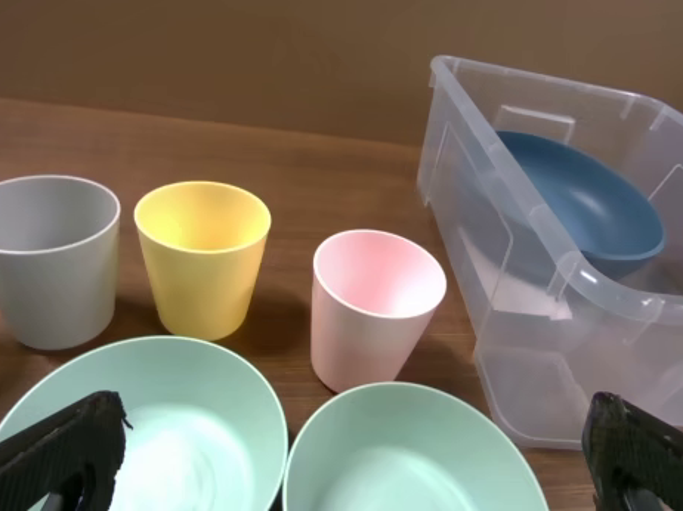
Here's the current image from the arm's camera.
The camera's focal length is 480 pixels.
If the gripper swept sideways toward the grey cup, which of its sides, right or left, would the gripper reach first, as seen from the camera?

right

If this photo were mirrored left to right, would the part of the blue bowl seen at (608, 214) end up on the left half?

yes

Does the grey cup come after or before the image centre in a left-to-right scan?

before

